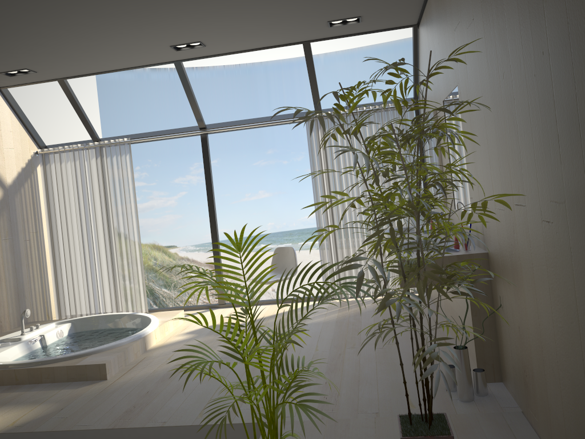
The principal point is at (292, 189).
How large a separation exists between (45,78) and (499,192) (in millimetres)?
4803

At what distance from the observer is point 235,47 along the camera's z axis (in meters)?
5.04

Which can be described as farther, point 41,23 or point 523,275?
point 41,23

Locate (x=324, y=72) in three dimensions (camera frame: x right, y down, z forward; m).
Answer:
(1.02, -3.69, 16.00)

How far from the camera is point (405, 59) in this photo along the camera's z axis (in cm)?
1533

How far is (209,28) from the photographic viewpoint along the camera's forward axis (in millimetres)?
4415

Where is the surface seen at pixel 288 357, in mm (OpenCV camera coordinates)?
(-28, 1289, 3873)

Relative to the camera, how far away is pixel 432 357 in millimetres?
1781

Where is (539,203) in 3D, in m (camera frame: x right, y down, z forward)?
(0.98, 0.06, 2.01)

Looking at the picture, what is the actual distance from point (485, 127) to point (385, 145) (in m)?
1.12

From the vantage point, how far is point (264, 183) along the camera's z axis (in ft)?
53.1

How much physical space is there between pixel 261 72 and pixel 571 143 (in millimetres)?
15134

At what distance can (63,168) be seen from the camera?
240 inches

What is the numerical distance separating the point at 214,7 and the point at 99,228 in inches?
129

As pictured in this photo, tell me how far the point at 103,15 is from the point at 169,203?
12074 millimetres

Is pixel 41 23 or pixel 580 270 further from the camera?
pixel 41 23

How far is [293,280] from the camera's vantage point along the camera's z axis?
16.1m

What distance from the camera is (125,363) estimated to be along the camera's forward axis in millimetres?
4102

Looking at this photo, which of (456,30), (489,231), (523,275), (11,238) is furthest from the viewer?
(11,238)

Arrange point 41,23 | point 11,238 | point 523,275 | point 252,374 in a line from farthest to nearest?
point 11,238 > point 41,23 > point 252,374 > point 523,275

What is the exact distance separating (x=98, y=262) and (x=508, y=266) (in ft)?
16.1

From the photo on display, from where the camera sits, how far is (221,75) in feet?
52.9

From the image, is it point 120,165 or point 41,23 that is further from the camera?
point 120,165
